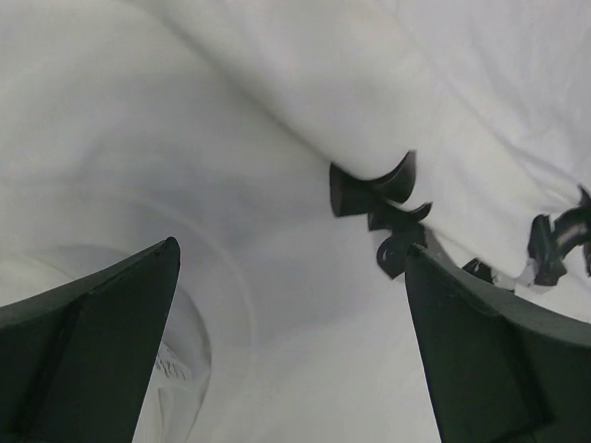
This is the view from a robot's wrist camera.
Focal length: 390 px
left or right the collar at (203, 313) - Left
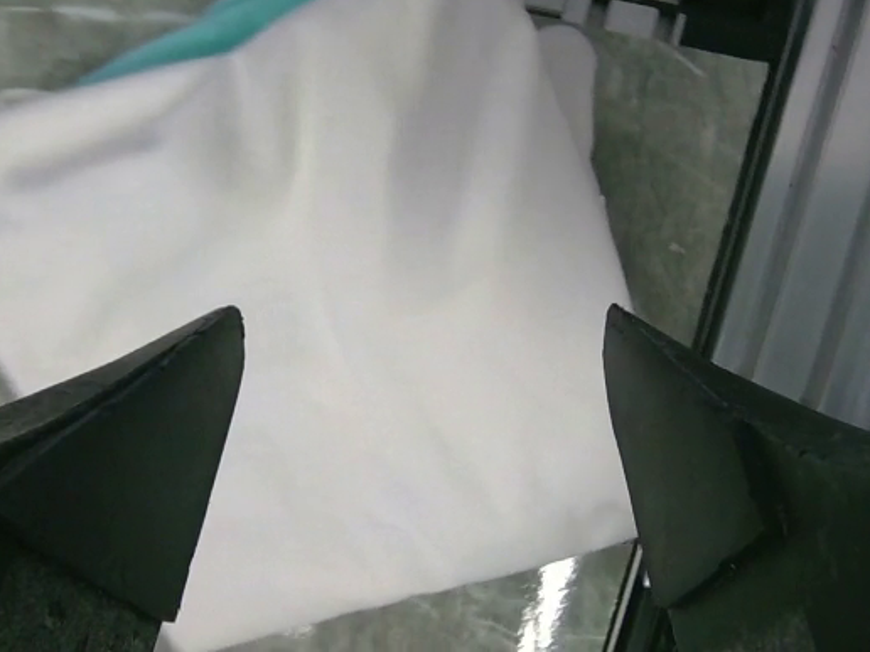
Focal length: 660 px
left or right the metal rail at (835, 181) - Right
